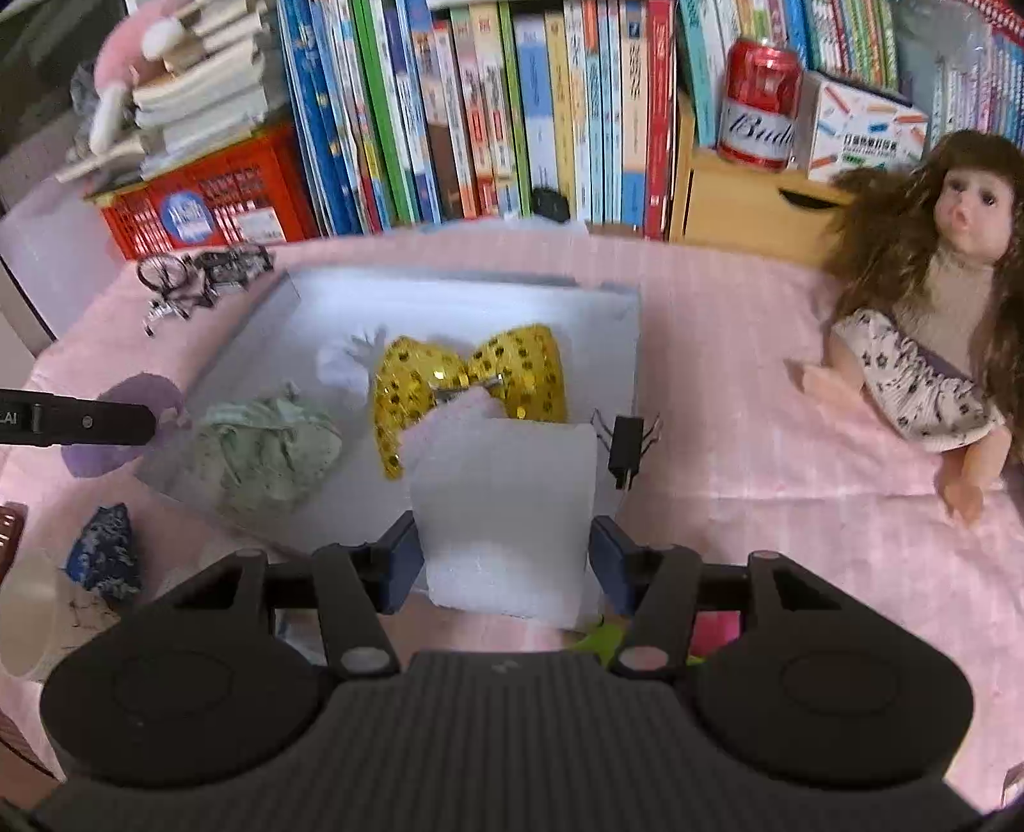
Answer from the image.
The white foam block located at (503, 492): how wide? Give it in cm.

Roughly 4.6 cm.

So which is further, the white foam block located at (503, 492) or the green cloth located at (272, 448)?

The green cloth.

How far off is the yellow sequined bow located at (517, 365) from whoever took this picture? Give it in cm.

Roughly 25.8 cm.

